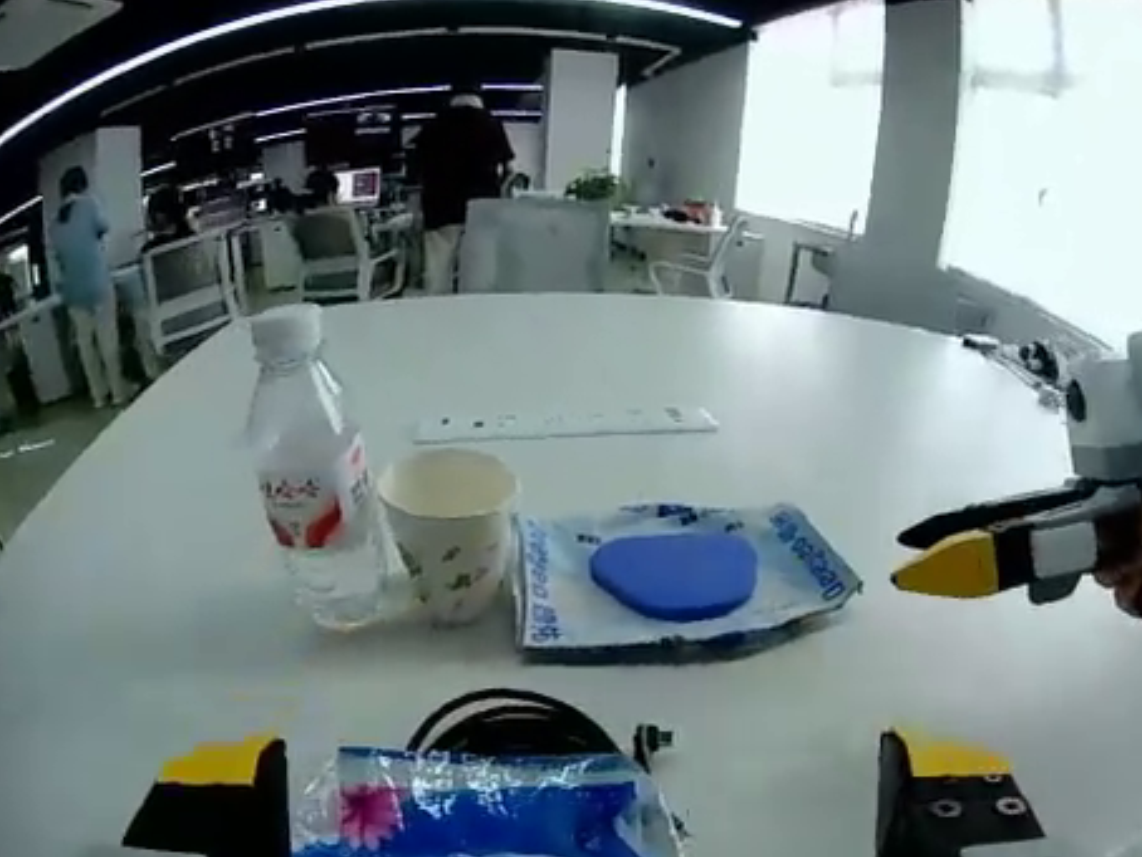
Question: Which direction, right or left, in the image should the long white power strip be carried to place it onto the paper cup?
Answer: left

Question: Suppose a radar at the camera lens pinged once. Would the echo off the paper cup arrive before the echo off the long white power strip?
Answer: yes

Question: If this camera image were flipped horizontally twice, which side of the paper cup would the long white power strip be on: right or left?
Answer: right

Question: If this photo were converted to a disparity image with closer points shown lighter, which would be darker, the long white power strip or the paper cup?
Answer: the long white power strip

